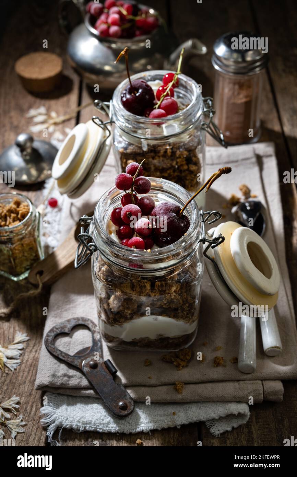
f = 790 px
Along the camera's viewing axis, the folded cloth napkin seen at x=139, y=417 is 62 centimeters out.
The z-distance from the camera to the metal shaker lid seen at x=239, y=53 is 80 centimeters.
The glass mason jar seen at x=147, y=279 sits 60 centimeters from the camera.
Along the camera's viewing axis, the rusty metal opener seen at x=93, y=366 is 64 centimeters out.
